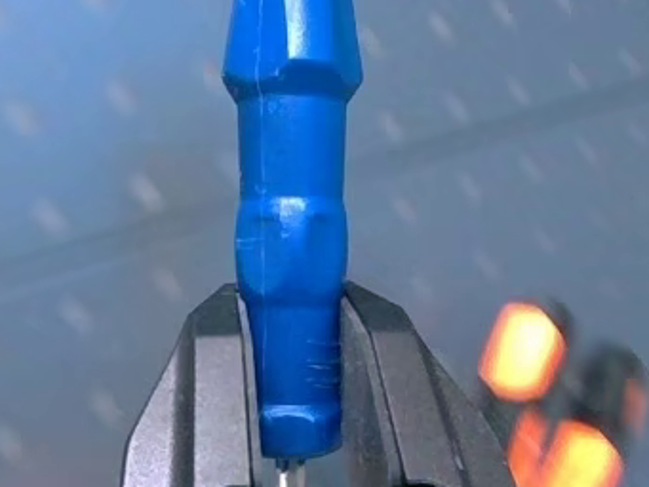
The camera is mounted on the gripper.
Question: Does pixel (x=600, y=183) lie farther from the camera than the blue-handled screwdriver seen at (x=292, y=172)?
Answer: yes

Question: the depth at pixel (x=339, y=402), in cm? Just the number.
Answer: 12.4

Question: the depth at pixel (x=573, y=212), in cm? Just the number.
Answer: 26.1

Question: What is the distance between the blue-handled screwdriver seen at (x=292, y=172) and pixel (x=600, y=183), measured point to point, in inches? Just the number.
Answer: 7.0

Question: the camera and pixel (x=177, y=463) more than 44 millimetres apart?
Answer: yes

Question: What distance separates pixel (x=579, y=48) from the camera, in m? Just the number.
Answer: 0.262

